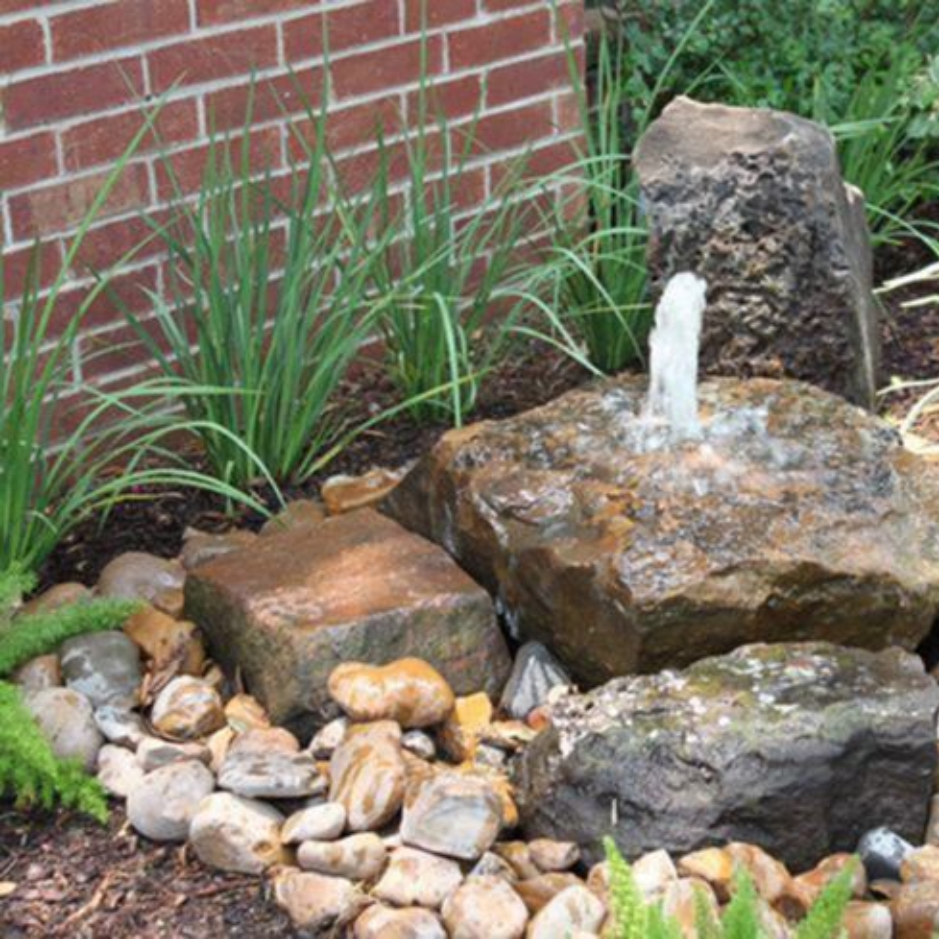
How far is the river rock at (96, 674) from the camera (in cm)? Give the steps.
Edges: (61, 670), (142, 670)
Actual span ≈ 14.3 cm
Apparent span = 142 - 61 = 81 px
Focal length ≈ 2180 px
Depth = focal length · actual span / apparent span = 2180 · 14.3 / 81 = 384.9 cm
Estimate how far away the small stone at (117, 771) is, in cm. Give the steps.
Edges: (120, 746), (120, 799)
Actual span ≈ 8.9 cm
Apparent span = 799 - 746 = 53 px
Depth = focal length · actual span / apparent span = 2180 · 8.9 / 53 = 366.1 cm
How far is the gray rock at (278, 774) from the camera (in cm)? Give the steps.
Edges: (216, 775), (325, 776)
Actual span ≈ 17.5 cm
Apparent span = √((325 - 216)² + (776 - 775)²) = 109 px
Depth = focal length · actual span / apparent span = 2180 · 17.5 / 109 = 350.0 cm
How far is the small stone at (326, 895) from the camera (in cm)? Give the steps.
Edges: (271, 879), (370, 900)
Actual span ≈ 15.3 cm
Apparent span = √((370 - 271)² + (900 - 879)²) = 101 px
Depth = focal length · actual span / apparent span = 2180 · 15.3 / 101 = 330.2 cm
